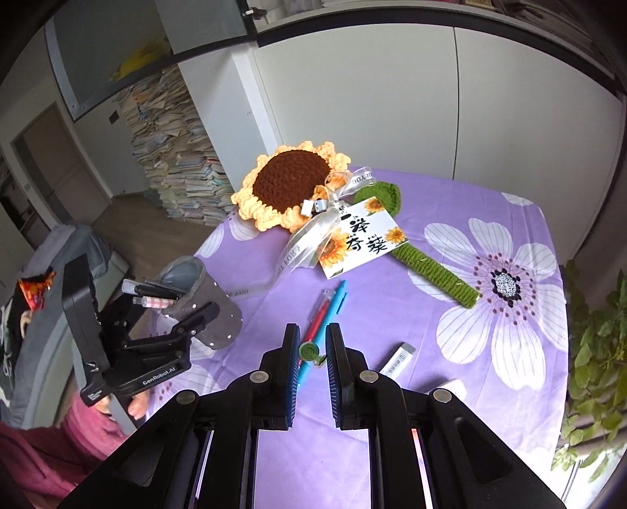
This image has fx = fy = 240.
- I'd like to know the width of the sunflower card located at column 366, row 234. Reply in plain English.
- Somewhere near 10.0 centimeters.
- For this image, determine the depth of the crocheted sunflower located at column 292, row 175. Reply in plain English.
- About 34.6 centimeters.
